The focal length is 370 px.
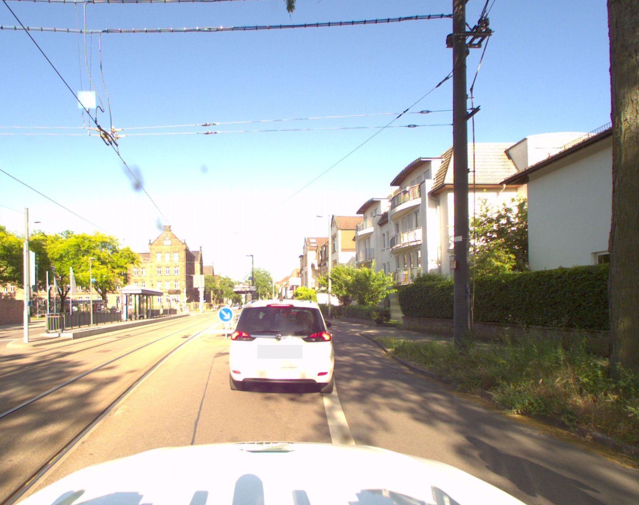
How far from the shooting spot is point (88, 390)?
5887mm

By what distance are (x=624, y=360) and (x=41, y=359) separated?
1282cm

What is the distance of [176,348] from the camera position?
12333mm

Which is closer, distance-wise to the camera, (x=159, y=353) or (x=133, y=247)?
(x=159, y=353)

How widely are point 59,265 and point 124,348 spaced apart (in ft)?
155

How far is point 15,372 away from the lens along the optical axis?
297 inches

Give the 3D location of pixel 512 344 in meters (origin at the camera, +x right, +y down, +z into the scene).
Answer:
(3.43, 1.69, 7.21)

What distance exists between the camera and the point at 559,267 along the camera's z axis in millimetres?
11072

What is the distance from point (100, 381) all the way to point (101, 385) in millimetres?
418

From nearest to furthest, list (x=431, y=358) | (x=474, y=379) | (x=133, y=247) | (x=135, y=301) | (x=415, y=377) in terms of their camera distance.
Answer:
(x=474, y=379) < (x=415, y=377) < (x=431, y=358) < (x=135, y=301) < (x=133, y=247)

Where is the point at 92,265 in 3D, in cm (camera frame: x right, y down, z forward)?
(-3214, 156, 4786)

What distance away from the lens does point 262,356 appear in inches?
225

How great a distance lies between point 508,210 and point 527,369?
666 inches

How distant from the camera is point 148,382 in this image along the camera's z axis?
21.4ft

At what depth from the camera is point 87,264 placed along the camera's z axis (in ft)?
155

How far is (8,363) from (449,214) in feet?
79.9

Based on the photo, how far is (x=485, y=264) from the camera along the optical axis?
19.2 meters

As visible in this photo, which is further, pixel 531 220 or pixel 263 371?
pixel 531 220

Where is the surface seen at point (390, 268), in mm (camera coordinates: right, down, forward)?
(5783, 1496, 32634)

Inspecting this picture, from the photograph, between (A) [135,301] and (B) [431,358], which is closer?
(B) [431,358]

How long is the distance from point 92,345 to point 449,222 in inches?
859

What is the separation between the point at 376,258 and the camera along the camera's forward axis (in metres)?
36.4

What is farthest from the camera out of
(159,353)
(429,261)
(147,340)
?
(429,261)
